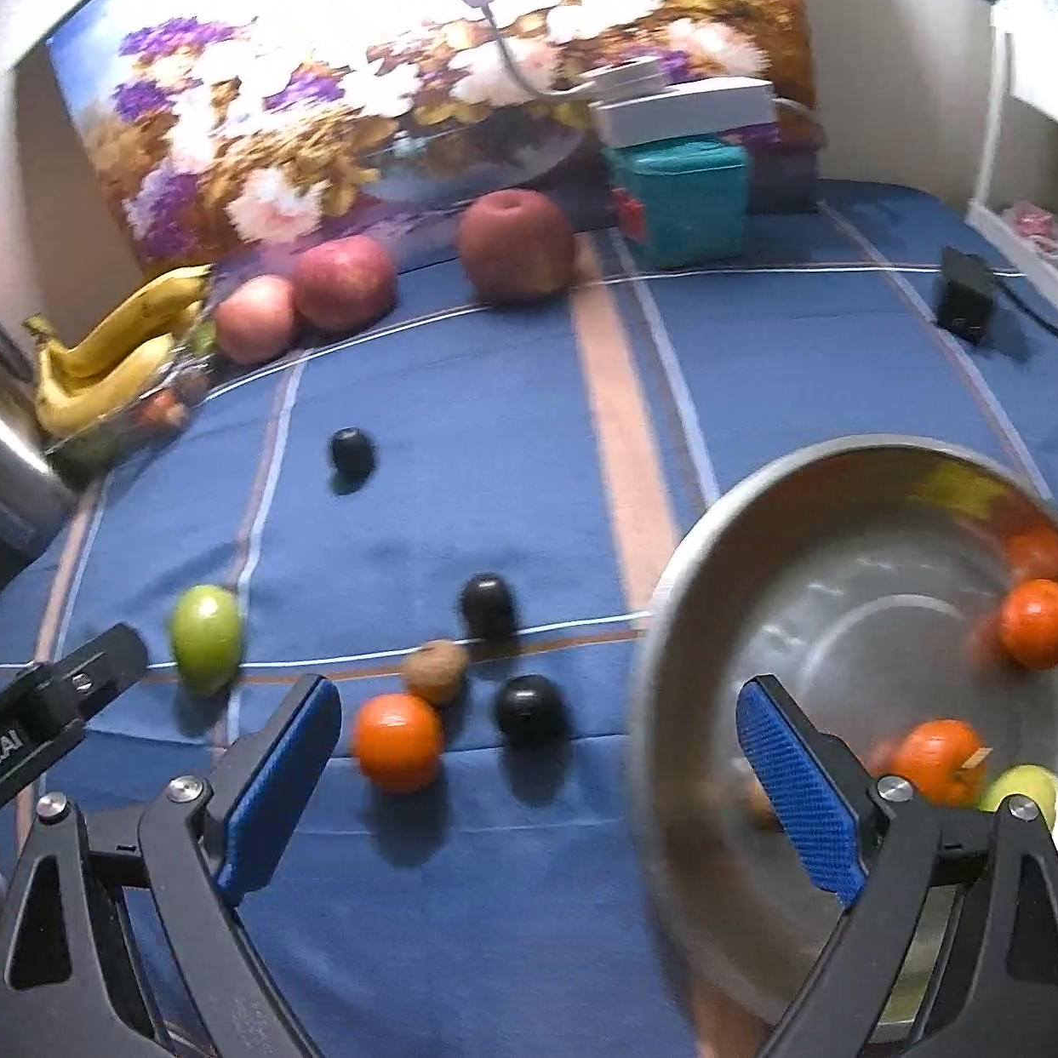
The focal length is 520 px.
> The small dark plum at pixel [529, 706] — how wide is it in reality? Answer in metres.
About 0.025 m.
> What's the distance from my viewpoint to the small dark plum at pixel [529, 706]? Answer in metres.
About 0.170 m.
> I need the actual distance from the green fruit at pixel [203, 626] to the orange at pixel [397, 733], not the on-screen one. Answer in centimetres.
About 11.5 cm.
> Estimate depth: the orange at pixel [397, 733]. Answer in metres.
About 0.164 m.
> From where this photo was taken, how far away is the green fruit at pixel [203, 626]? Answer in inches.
About 8.0 in.
